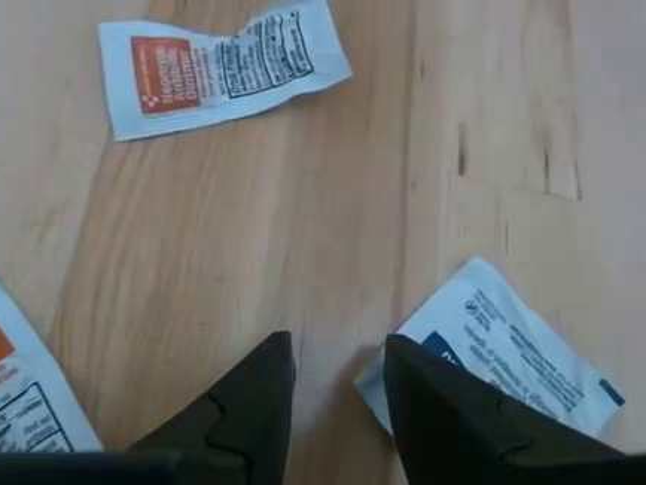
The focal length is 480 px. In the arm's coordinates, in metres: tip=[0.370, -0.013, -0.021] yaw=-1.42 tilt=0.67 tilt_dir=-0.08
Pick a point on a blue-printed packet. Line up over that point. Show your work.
Blue-printed packet: pixel (508, 365)
Spot straight below the gripper: (338, 351)
Gap right in the picture ≈ 0.038 m
Gap up in the picture ≈ -0.003 m
Picture right, in the arm's axes = (cos(yaw), sin(yaw)) = (cos(-1.42), sin(-1.42)) = (0.150, -0.989)
Picture up, in the arm's axes = (-sin(yaw), cos(yaw)) = (0.989, 0.150)
Move = gap right × picture right + gap up × picture up = 0.038 × (0.150, -0.989) + (-0.003) × (0.989, 0.150) = (0.003, -0.038) m
Goal = tip + move = (0.370, -0.013) + (0.003, -0.038) = (0.373, -0.051) m
Length of the move = √(0.003² + (-0.038)²) = 0.038 m
Already lined up (within 0.02 m)? 0.038 ≥ 0.02, so no
